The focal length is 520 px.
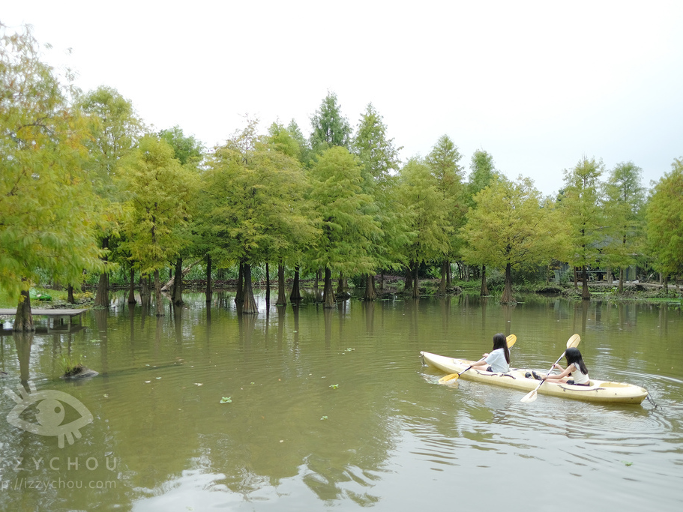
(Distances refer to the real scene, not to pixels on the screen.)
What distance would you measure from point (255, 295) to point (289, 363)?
32.5 meters

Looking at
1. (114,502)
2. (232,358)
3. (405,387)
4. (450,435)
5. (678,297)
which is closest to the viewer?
(114,502)

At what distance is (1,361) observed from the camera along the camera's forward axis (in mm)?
13343

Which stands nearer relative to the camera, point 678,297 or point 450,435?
point 450,435

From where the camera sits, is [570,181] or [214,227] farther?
[570,181]

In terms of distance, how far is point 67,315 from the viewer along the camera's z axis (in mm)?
22550

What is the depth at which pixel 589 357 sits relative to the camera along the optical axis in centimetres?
1478

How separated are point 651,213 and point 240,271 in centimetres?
2847

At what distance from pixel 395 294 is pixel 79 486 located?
136 feet

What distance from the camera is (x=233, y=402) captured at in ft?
32.2

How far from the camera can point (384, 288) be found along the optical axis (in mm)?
50047

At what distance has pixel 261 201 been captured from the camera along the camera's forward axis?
26641 millimetres

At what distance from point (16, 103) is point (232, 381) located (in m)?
6.77

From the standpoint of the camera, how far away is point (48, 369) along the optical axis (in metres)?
12.5

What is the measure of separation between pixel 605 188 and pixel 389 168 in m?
17.6

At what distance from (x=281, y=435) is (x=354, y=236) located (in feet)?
81.5

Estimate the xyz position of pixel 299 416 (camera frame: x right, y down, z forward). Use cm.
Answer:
(-73, 278, 899)

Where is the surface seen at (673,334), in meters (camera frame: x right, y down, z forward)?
(12.44, 2.95, 19.45)

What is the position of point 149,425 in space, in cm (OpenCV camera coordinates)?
(-312, 275, 840)

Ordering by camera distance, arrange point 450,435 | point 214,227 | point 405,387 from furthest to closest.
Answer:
point 214,227 > point 405,387 > point 450,435

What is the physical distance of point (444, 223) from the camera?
4309cm

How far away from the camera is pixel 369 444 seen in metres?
7.70

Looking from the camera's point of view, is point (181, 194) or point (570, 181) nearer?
point (181, 194)
